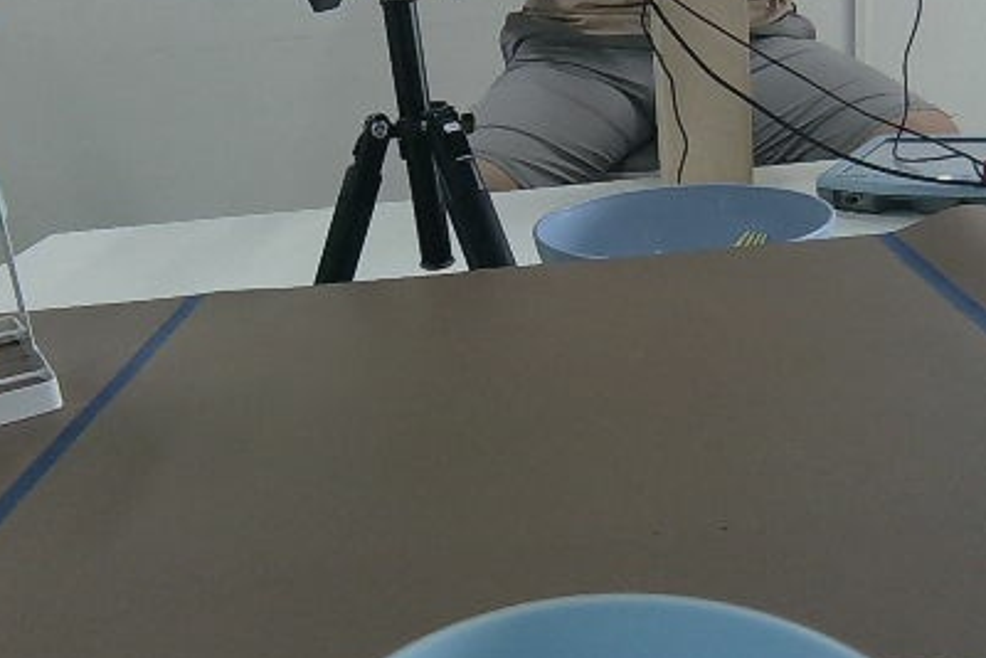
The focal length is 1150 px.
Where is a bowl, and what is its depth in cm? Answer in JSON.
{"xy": [696, 218], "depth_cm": 83.1}
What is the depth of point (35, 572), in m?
0.379
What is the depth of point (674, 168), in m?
1.244
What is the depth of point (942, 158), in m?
1.103
